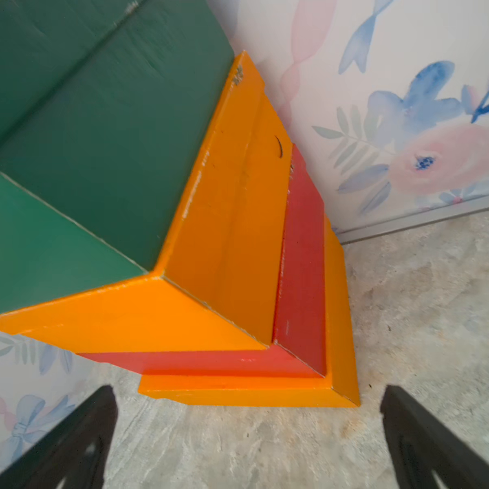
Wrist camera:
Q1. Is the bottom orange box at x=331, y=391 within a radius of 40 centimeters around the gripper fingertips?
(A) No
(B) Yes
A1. B

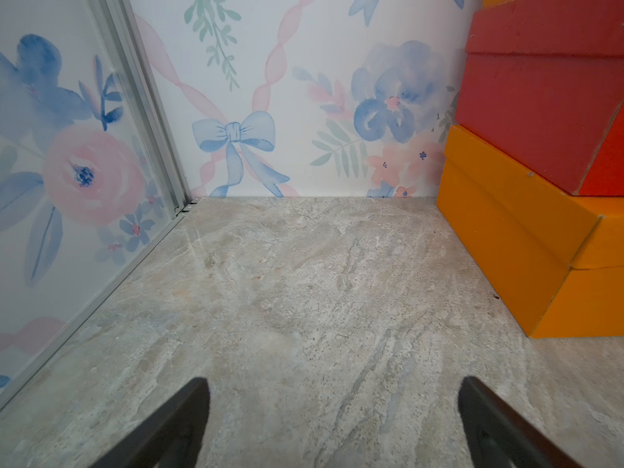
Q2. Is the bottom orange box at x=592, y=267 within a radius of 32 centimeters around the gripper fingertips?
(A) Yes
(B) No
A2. A

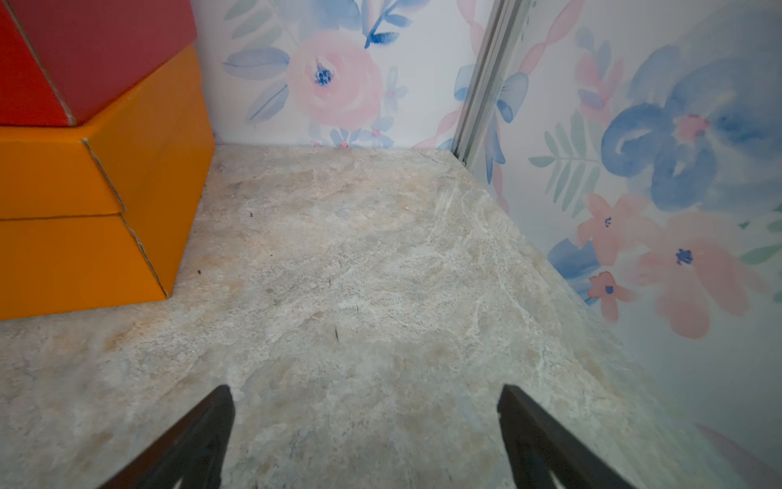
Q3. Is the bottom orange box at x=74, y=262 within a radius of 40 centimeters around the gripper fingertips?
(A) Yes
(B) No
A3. A

